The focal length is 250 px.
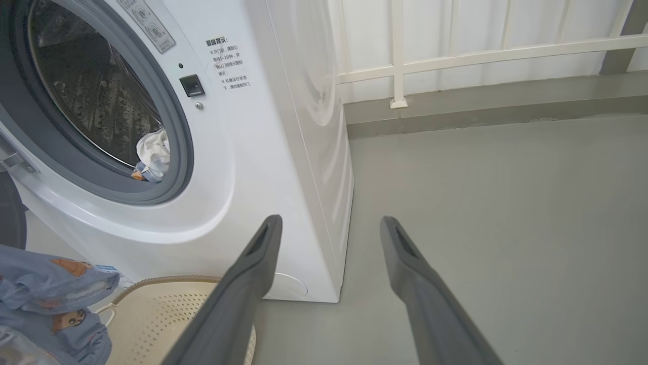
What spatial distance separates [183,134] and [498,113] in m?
0.990

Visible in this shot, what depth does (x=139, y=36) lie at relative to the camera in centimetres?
24.8

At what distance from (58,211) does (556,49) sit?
4.873 feet

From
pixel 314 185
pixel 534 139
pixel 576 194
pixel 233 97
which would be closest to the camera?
pixel 233 97

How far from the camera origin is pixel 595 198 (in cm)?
54.4

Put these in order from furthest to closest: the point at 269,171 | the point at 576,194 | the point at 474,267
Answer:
the point at 576,194 → the point at 474,267 → the point at 269,171

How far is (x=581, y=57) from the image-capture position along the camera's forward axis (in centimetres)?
89.3

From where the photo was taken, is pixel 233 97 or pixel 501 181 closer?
pixel 233 97

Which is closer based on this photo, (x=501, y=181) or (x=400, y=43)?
(x=501, y=181)

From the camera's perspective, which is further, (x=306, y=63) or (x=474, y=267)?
(x=474, y=267)

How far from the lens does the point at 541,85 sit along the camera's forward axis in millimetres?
920

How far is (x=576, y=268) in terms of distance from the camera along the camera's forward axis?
0.439m

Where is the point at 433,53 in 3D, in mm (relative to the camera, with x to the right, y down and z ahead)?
(418, -480, 928)

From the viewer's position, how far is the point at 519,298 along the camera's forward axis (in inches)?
16.82

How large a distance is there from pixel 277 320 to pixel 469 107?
0.930m

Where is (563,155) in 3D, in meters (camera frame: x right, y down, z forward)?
(0.686, -0.073, 0.683)

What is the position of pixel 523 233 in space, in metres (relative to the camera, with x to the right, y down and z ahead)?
(0.433, 0.115, 0.524)

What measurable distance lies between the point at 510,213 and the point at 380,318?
396mm

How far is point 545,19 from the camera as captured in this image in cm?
79.9

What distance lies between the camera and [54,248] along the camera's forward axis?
1.641 ft

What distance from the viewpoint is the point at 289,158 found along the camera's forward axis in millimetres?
288

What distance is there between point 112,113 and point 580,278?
3.139ft

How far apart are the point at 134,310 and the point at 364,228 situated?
0.532m
